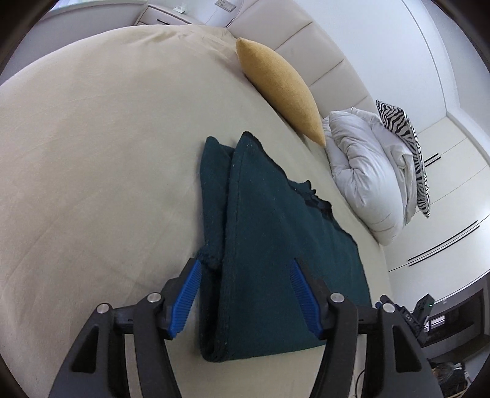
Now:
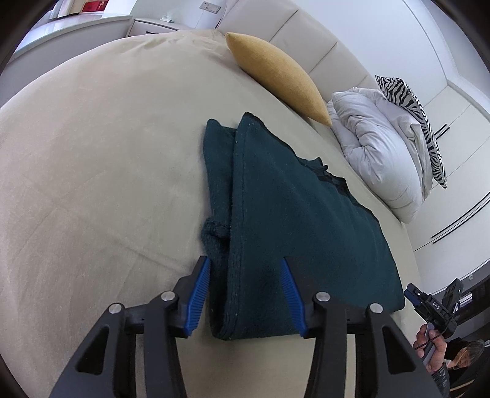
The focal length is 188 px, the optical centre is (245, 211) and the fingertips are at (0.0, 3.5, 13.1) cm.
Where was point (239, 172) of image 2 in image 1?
[234, 200]
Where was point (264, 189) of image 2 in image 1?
[255, 219]
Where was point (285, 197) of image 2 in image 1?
[274, 227]
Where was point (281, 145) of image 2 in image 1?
[275, 169]
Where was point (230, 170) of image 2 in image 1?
[225, 196]
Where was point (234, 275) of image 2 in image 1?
[225, 308]
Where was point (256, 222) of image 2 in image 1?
[245, 254]
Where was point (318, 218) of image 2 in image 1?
[301, 247]
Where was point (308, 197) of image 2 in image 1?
[295, 226]
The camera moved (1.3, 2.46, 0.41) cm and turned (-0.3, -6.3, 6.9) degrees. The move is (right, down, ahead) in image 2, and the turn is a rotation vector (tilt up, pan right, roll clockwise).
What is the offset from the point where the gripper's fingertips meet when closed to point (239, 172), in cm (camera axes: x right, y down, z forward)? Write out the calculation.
Same point in image 1: (234, 200)
Lens distortion: small
Corrected for the turn = (234, 200) rotated by (0.3, 6.3, -6.9) degrees = (253, 199)
Shift in y = 199 - 172 = 27 px
Pixels from centre = 199 - 211 = -12 px
Depth = (focal length * move down - pixels from centre * move ahead) / shift = (188 * 2.46 - (-12) * 0.41) / 27 = (462.48 - (-4.92)) / 27 = 467.4 / 27 = 17.3 cm
Right of the camera = (x - centre x) * depth / focal length = (239 - 245) * 17.3 / 188 = -0.6 cm
Down from the camera = (y - centre y) * depth / focal length = (172 - 211) * 17.3 / 188 = -3.6 cm
Offset = (right, down, depth) - fingertips = (-0.6, -3.6, 17.3) - (0.0, 3.5, 13.1) = (-0.6, -7.1, 4.2) cm
Is that point where the fingertips would close? no
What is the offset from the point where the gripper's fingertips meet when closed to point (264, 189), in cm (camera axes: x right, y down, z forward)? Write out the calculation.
Same point in image 1: (255, 219)
Lens distortion: small
Corrected for the turn = (255, 219) rotated by (0.3, 6.3, -6.9) degrees = (277, 216)
Shift in y = 216 - 189 = 27 px
Pixels from centre = 216 - 211 = 5 px
Depth = (focal length * move down - pixels from centre * move ahead) / shift = (188 * 2.46 - 5 * 0.41) / 27 = (462.48 - 2.05) / 27 = 460.43 / 27 = 17.1 cm
Right of the camera = (x - centre x) * depth / focal length = (264 - 245) * 17.1 / 188 = 1.7 cm
Down from the camera = (y - centre y) * depth / focal length = (189 - 211) * 17.1 / 188 = -2.0 cm
Offset = (right, down, depth) - fingertips = (1.7, -2.0, 17.1) - (0.0, 3.5, 13.1) = (1.7, -5.5, 4.0) cm
Is that point where the fingertips would close? no
